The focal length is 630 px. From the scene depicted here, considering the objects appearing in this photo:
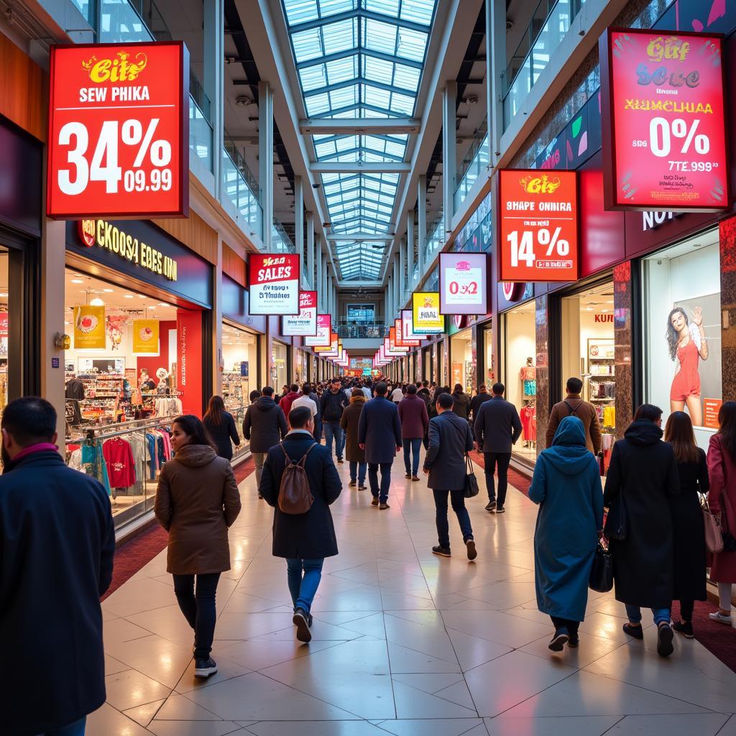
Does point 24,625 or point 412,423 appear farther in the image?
point 412,423

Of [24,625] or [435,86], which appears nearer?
[24,625]

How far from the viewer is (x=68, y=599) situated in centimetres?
215

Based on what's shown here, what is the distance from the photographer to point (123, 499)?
7785 mm

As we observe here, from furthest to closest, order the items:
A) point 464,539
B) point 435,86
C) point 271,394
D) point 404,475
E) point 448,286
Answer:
point 435,86, point 448,286, point 404,475, point 271,394, point 464,539

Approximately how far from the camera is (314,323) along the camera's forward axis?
2089 centimetres

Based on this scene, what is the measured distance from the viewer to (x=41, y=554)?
82.9 inches

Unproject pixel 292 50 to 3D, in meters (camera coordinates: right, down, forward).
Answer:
(-2.03, -8.59, 17.09)

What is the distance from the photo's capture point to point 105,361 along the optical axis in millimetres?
19141

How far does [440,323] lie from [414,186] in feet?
31.9

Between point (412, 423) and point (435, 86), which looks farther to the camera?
point (435, 86)

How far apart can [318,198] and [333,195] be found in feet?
6.47

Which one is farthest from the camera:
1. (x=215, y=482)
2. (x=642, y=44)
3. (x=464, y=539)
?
(x=464, y=539)

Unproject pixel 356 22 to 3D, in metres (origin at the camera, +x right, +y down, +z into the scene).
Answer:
(-0.28, -8.77, 16.03)

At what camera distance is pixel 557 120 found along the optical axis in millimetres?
9828

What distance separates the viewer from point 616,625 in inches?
178

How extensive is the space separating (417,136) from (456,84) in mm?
4829

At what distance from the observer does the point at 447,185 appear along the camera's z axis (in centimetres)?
1902

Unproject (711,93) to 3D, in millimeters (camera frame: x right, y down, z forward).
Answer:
(2758, -2209, 5074)

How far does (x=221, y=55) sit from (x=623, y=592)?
12431 mm

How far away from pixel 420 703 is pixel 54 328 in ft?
16.0

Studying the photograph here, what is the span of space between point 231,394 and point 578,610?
50.3 ft

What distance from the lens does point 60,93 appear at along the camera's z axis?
5.63 metres
